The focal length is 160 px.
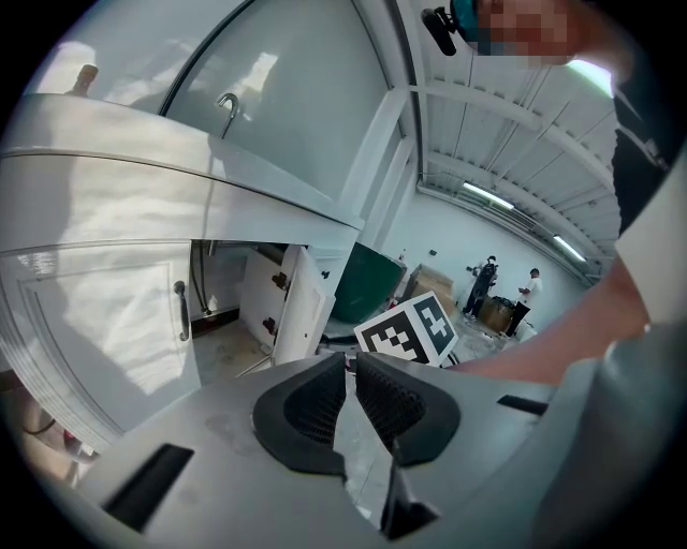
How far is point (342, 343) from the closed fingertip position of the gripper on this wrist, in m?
0.148

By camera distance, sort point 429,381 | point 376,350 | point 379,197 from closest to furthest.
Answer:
point 429,381
point 376,350
point 379,197

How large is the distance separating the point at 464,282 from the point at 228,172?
476.0 cm

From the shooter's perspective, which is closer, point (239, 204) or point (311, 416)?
point (311, 416)

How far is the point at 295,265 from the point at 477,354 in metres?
2.912

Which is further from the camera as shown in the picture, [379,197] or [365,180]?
[379,197]

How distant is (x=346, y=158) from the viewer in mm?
1278

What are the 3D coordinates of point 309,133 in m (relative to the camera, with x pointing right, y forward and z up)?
(-0.232, 0.829, 0.901)

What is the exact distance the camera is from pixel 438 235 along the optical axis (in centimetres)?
370.4

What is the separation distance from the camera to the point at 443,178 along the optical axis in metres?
3.084

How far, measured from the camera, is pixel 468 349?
2.019m

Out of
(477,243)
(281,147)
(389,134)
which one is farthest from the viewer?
(477,243)

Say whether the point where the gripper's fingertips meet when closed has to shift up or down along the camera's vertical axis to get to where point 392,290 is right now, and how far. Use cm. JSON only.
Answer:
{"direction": "down", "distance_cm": 5.4}

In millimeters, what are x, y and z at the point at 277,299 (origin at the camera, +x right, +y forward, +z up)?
(-211, 474, -78)

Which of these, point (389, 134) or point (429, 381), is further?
point (389, 134)

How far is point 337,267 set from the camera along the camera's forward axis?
2.199ft

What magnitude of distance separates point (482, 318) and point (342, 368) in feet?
14.016

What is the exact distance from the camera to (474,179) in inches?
92.64

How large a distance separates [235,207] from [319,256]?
304 millimetres

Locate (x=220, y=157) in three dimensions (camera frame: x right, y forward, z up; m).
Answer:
(-0.154, 0.143, 0.144)

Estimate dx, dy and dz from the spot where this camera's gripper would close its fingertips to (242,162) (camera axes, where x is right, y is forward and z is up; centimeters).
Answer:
(-14.8, 6.1, 20.5)

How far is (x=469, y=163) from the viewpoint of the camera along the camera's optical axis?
7.115ft

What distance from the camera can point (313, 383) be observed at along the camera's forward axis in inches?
2.88

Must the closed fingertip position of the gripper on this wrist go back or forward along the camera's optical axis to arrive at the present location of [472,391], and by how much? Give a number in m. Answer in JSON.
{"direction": "back", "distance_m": 0.059}

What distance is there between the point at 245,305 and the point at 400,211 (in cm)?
329.2

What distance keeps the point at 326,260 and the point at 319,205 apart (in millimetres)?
219

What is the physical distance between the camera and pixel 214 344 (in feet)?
1.482
